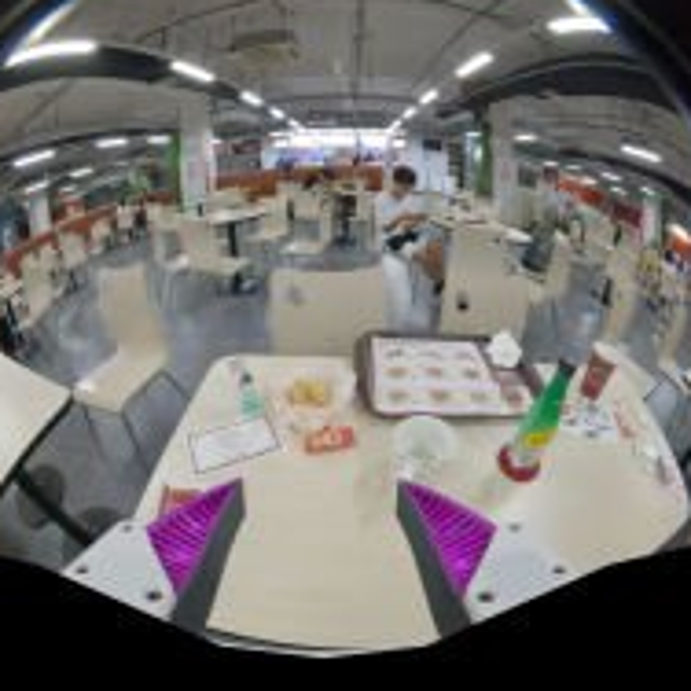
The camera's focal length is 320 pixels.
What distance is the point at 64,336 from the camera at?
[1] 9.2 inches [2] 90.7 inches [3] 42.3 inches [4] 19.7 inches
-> 2
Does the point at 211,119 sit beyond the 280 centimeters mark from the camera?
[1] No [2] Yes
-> 2
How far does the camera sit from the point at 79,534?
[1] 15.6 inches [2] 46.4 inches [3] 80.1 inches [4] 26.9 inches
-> 4
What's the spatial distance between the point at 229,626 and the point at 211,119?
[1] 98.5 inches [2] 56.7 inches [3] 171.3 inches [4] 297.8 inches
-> 4
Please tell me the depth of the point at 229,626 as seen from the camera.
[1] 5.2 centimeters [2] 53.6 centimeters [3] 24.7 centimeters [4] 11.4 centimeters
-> 3
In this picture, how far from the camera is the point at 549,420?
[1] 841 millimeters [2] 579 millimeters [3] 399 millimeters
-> 3
